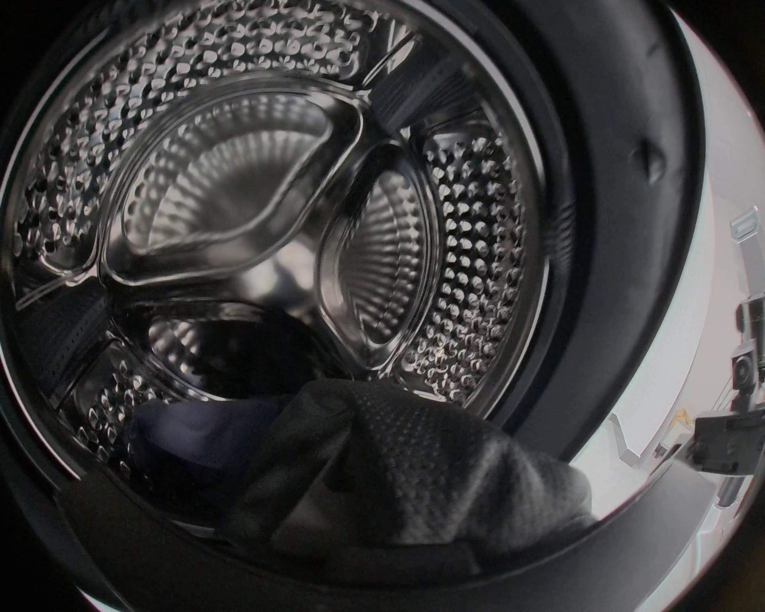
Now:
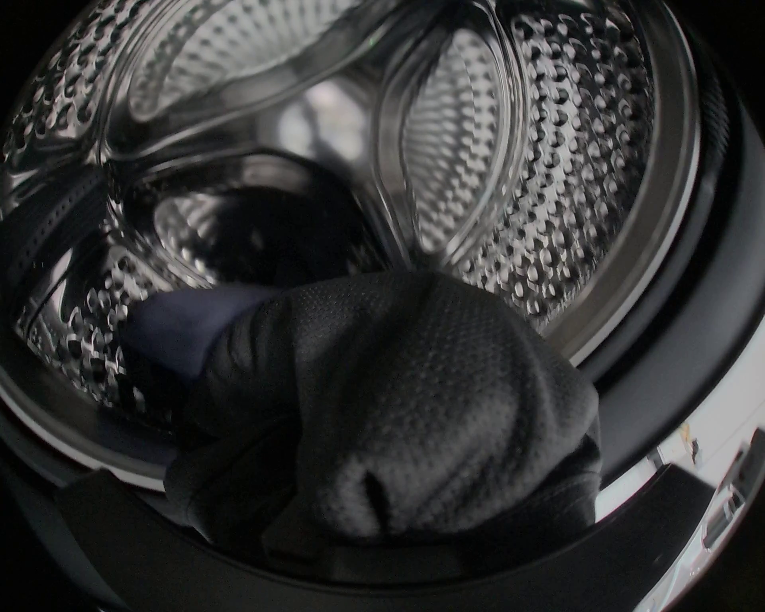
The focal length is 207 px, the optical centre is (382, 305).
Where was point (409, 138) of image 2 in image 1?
[342, 278]
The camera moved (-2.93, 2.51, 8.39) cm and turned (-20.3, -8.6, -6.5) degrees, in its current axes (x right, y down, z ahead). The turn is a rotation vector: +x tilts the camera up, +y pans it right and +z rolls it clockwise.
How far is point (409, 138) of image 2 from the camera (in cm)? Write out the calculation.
Match in image 1: (342, 278)
Lens distortion: too large to triangulate
Depth ≈ 16.1 cm
